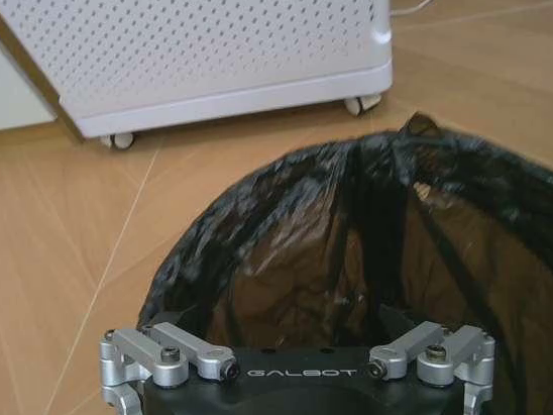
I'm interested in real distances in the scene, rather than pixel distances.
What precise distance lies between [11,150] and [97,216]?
380mm

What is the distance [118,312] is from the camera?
0.535 meters

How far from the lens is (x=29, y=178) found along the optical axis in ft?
2.605

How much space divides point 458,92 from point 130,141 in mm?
610

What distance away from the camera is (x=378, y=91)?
65.3cm

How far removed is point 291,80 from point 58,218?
472mm

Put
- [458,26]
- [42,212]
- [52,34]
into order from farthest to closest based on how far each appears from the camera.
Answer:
[458,26] → [42,212] → [52,34]

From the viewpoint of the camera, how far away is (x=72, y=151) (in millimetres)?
820

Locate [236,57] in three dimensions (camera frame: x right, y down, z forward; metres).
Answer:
(-0.063, -0.234, 0.625)

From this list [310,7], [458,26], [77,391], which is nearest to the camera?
[77,391]

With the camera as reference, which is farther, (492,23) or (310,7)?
(492,23)

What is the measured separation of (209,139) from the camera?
0.742 meters

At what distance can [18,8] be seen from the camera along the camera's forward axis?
1.959 ft

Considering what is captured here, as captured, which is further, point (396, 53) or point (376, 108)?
point (396, 53)

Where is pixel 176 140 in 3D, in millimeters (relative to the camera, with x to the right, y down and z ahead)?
(-194, -127, 764)

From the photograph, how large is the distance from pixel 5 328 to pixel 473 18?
98.7cm

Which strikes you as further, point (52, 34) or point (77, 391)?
point (52, 34)

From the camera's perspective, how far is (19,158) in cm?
85.2

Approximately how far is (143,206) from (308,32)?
0.378 meters

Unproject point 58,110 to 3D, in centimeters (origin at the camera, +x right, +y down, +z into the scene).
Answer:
(-43.6, -19.3, 78.3)

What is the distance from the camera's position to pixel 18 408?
0.474 m

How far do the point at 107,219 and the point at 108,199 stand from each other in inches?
1.92

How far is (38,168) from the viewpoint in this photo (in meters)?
0.810
